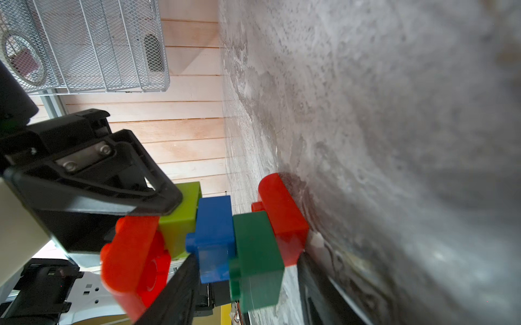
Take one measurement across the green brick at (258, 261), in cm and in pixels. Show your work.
Physical size ≈ 2.4 cm
Opposite edges: (229, 262), (282, 261)
Size in the image = sqrt((282 - 229)^2 + (262 - 261)^2) = 53 px
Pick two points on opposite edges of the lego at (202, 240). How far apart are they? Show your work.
Physical size ≈ 2.3 cm
Opposite edges: (185, 242), (234, 237)
Size in the image = sqrt((234 - 185)^2 + (242 - 237)^2) = 49 px
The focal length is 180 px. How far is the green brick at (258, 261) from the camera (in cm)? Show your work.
Depth = focal length * physical size / size in the image = 180 * 2.4 / 53 = 8.2 cm
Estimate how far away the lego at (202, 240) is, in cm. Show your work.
Depth = focal length * physical size / size in the image = 180 * 2.3 / 49 = 8.4 cm
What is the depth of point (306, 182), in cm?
9.3
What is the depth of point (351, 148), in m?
0.061
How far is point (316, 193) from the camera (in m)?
0.085
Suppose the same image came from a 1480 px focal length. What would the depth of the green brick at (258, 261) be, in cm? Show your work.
Depth = focal length * physical size / size in the image = 1480 * 2.4 / 53 = 67.0 cm
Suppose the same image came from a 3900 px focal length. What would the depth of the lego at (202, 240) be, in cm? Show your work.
Depth = focal length * physical size / size in the image = 3900 * 2.3 / 49 = 183.1 cm
